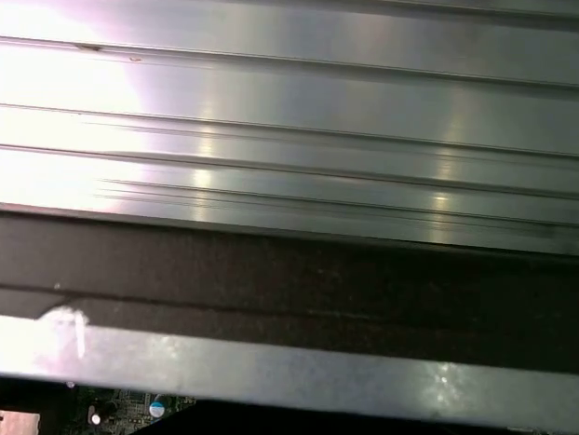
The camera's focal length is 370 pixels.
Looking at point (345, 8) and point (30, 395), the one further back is point (345, 8).
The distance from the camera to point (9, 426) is 15.9 centimetres.
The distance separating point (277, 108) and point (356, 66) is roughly 5.0 centimetres.
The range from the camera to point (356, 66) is 20.6 centimetres.
